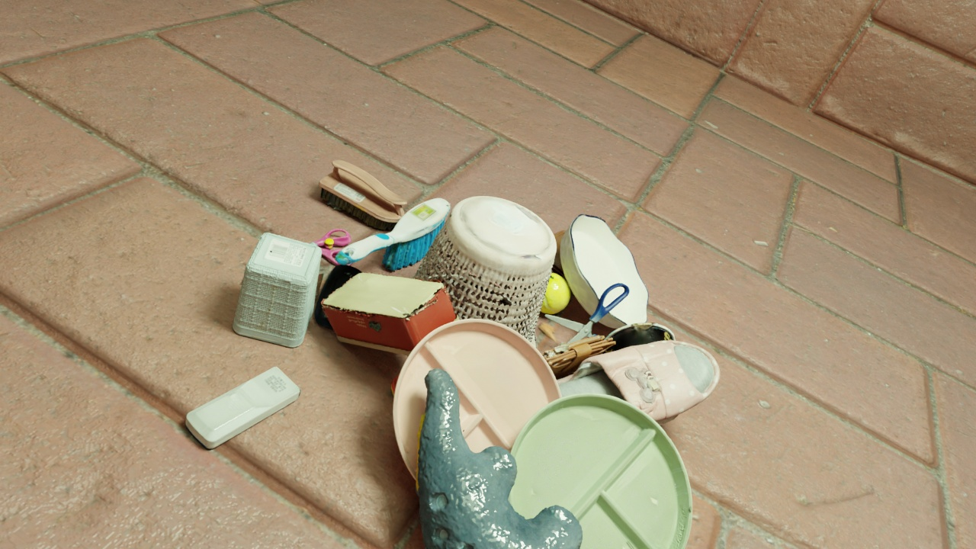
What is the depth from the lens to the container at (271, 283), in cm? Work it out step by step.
Opposite edges: (292, 238), (266, 342)
Real size across the view ≈ 13.7 cm
Apparent size = √((292 − 266)² + (342 − 238)²) = 107 px
Focal length ≈ 700 px
Distance = focal length × real size / apparent size = 700 × 13.7 / 107 = 89.6 cm
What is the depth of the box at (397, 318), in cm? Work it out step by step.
Opposite edges: (321, 302), (453, 320)
Real size across the view ≈ 17.0 cm
Apparent size = √((453 − 321)² + (320 − 302)²) = 133 px
Distance = focal length × real size / apparent size = 700 × 17.0 / 133 = 89.5 cm
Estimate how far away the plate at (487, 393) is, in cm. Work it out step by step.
Opposite edges: (393, 427), (554, 373)
Real size across the view ≈ 20.0 cm
Apparent size = √((554 − 393)² + (427 − 373)²) = 170 px
Distance = focal length × real size / apparent size = 700 × 20.0 / 170 = 82.4 cm
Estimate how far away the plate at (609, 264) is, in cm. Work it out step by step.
Opposite edges: (578, 215), (630, 324)
Real size across the view ≈ 19.9 cm
Apparent size = √((630 − 578)² + (324 − 215)²) = 121 px
Distance = focal length × real size / apparent size = 700 × 19.9 / 121 = 115.1 cm
